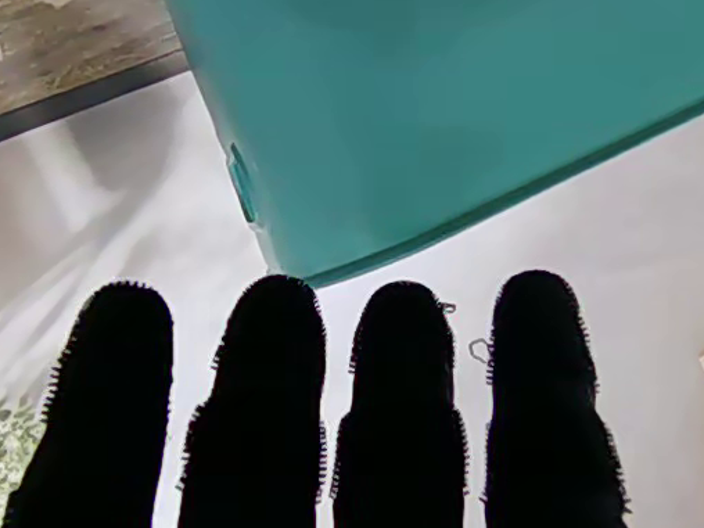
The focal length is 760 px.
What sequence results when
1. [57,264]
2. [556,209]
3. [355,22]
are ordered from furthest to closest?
[556,209] → [57,264] → [355,22]

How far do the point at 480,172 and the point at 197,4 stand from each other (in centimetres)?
10.4

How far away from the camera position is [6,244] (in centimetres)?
54.1

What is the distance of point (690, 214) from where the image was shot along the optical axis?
71.1cm

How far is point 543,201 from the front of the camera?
0.675 m

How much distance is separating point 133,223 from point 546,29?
0.412 m

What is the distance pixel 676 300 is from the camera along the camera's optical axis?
2.302 ft

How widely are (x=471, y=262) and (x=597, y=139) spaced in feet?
1.415

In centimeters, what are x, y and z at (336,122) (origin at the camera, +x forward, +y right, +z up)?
(22.6, -0.4, 4.2)

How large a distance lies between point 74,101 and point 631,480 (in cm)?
56.4

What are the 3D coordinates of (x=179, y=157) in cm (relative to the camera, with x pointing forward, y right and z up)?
(58.4, -13.0, 8.2)

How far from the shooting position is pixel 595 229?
2.250ft

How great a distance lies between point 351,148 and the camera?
226mm

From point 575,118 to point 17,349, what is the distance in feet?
1.480

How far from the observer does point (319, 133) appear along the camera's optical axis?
8.96 inches

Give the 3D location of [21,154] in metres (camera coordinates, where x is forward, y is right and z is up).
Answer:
(0.544, -0.231, 0.077)

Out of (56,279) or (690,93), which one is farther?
(56,279)

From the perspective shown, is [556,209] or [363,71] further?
[556,209]

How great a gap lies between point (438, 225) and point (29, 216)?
1.352 ft

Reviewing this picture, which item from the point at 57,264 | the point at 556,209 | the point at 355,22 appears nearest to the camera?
the point at 355,22

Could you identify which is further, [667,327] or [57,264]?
[667,327]

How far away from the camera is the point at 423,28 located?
224 millimetres

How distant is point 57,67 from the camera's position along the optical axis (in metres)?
0.427
